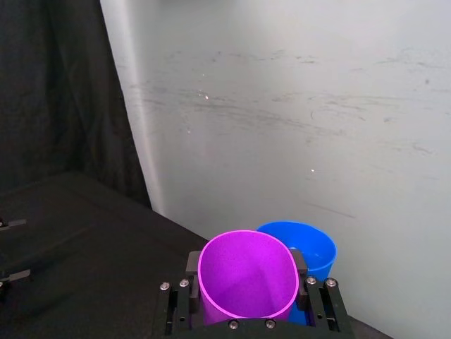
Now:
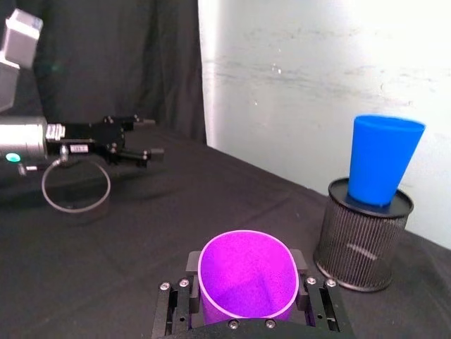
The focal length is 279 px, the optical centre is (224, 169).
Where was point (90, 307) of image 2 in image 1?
out of view
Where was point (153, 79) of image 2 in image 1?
[66, 118]
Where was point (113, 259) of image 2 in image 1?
out of view
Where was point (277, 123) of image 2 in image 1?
[214, 152]
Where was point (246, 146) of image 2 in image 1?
[187, 176]
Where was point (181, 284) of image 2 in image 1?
on the gripper
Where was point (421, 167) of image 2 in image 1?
[362, 198]
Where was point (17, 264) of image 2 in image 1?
out of view
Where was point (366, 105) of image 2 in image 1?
[299, 134]
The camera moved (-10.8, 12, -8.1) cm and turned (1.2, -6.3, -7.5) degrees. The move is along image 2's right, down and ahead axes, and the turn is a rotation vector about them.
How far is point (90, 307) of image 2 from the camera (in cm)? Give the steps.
Same point in image 1: out of view, so can't triangulate
Depth by eye: about 26.8 cm
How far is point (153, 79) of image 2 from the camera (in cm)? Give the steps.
Same point in image 1: (66, 118)
Lens distortion: small
With the camera's turn undone = (66, 118) rotated by (-1.2, 6.3, 7.5) degrees = (112, 109)
Parallax in x = 112 - 153 = -41 px
Pixels from centre = 112 - 224 = -112 px
Depth = (focal length * move right - pixels from centre * move ahead) / parallax = (279 * (-10.8) - (-112) * (-8.1)) / (-41) = (-3013.2 - 907.2) / (-41) = -3920.4 / (-41) = 95.6 cm
